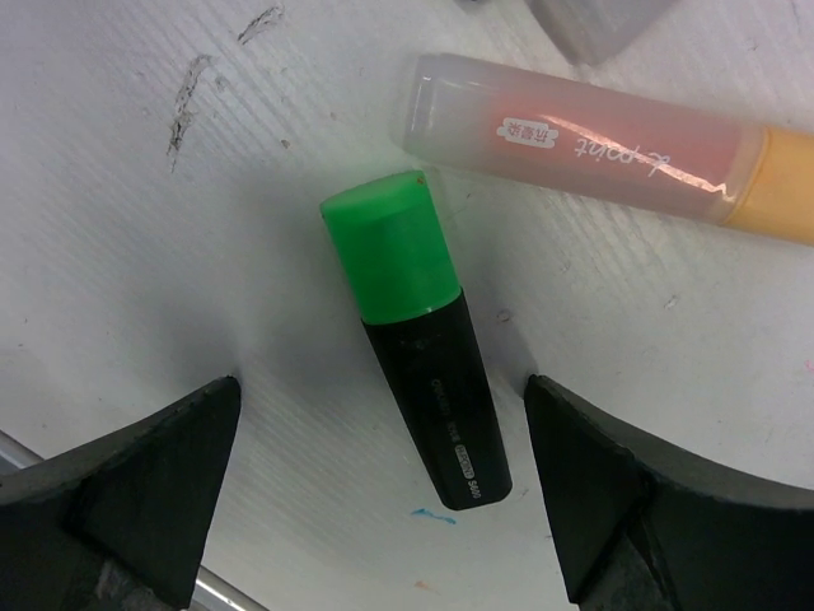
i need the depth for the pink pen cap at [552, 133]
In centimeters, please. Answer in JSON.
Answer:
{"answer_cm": 10.8}
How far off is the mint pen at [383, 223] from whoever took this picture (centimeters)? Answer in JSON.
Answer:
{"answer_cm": 11.5}
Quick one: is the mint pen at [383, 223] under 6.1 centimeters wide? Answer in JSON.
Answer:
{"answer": true}
